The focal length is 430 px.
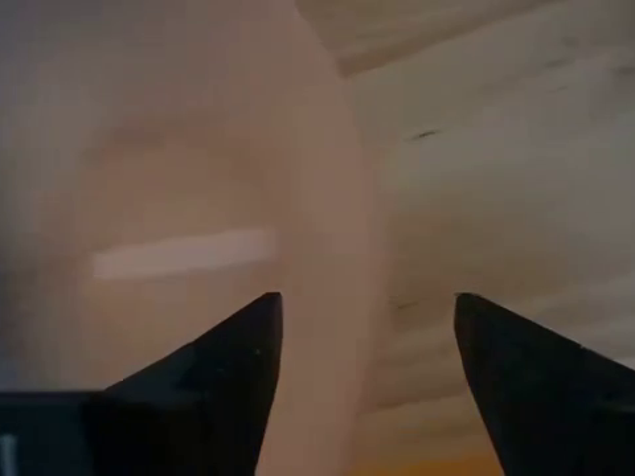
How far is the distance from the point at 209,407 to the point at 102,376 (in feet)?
0.438

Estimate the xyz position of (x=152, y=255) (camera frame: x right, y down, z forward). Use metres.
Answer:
(-0.061, 0.007, 0.162)

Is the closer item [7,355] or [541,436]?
[541,436]

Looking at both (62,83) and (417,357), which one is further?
(62,83)

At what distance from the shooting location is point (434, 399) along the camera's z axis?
143mm

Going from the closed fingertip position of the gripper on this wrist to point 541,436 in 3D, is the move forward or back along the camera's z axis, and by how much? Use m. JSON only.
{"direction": "back", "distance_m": 0.040}

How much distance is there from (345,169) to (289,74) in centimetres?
3.8

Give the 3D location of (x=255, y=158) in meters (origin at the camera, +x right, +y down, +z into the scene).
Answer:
(-0.021, -0.028, 0.151)

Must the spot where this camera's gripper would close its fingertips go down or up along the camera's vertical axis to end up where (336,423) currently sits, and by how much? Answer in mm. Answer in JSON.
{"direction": "down", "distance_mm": 46}

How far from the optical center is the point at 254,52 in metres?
0.148

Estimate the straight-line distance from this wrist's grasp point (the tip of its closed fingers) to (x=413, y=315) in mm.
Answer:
38

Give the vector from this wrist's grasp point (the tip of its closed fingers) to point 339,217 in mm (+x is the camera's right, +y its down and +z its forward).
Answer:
(-8, -27, 37)

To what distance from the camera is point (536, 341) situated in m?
0.075

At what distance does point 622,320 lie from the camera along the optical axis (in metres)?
0.129

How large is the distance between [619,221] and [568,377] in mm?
89

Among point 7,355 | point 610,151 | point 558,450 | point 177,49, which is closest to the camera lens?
point 558,450

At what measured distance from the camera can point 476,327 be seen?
3.59 inches

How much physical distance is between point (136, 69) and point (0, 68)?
58 mm

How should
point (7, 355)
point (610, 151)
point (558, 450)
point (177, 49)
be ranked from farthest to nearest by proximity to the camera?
point (7, 355), point (177, 49), point (610, 151), point (558, 450)

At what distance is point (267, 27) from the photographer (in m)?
0.146

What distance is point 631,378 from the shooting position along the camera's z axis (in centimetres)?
6.1

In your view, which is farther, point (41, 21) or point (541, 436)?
point (41, 21)

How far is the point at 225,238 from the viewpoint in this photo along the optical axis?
0.509 feet

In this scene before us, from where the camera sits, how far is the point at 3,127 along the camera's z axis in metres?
0.172

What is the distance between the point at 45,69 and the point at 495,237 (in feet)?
0.573

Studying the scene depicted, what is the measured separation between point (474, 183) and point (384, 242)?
3.5 centimetres

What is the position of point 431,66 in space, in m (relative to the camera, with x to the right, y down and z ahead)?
(0.037, -0.055, 0.136)
